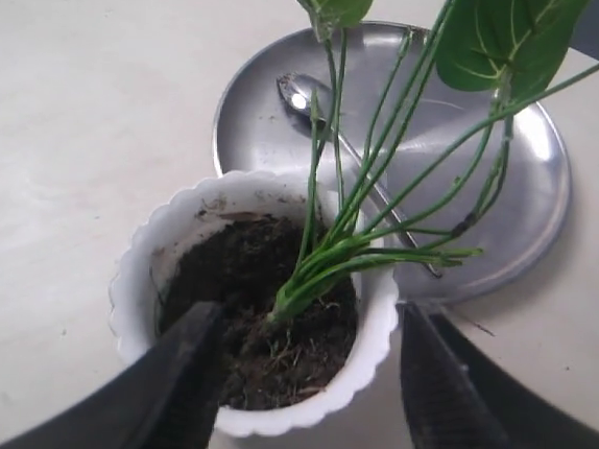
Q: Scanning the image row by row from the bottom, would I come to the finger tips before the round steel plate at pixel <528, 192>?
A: yes
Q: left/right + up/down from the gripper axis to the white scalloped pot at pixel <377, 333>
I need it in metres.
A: 0.027 m right, 0.060 m down
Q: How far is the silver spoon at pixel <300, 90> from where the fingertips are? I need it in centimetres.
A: ~30.4 cm
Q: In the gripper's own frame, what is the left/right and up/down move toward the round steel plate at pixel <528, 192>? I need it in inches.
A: 6.1 in right, 2.0 in down
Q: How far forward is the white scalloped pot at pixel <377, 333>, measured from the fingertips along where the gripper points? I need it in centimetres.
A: ~8.9 cm
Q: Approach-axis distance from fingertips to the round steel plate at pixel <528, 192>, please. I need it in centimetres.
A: ~24.9 cm
